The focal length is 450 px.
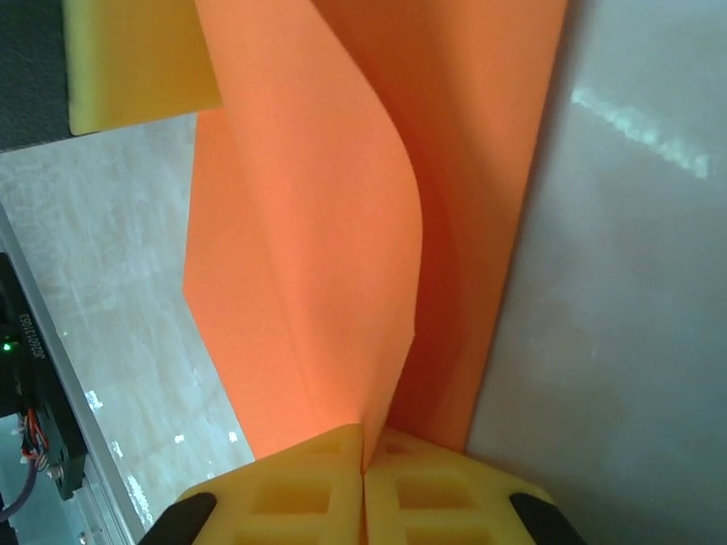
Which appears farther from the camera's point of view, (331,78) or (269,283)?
(269,283)

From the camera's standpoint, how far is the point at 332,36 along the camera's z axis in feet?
0.243

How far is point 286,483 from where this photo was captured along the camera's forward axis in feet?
0.231

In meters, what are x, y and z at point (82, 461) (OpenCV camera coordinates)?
(-0.182, 0.119, 0.285)

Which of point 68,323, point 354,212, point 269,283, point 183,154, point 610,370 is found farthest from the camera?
point 68,323

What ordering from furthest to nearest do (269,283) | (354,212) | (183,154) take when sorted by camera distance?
(183,154) → (269,283) → (354,212)

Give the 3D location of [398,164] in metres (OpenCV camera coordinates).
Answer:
(0.006, -0.019, 0.076)

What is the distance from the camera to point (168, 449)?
179mm

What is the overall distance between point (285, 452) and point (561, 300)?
0.169ft

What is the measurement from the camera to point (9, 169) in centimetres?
30.2

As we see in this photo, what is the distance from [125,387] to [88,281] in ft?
0.188

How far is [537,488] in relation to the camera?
64 millimetres

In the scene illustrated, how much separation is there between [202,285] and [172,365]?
48 mm

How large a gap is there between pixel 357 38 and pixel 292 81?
0.043ft

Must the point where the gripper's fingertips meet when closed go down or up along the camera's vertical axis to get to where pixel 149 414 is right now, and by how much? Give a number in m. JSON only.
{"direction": "down", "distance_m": 0.023}

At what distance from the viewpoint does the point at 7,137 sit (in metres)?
0.067

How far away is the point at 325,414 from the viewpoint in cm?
9.8

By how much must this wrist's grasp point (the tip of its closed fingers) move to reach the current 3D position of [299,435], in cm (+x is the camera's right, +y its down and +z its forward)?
(-1.7, 0.5, 2.0)

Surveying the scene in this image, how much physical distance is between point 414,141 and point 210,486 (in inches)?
2.48

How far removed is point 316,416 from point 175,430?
0.096 metres

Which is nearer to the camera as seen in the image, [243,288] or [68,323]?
[243,288]

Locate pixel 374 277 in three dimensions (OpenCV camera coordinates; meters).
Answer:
(0.002, 0.000, 0.083)

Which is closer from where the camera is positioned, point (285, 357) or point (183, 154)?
point (285, 357)

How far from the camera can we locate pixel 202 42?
71 mm

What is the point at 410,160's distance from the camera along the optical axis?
7.6 cm

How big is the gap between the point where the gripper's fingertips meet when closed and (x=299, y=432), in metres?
0.026

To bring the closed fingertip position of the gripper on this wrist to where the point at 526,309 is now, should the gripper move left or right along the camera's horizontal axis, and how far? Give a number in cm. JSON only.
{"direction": "right", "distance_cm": 2.4}
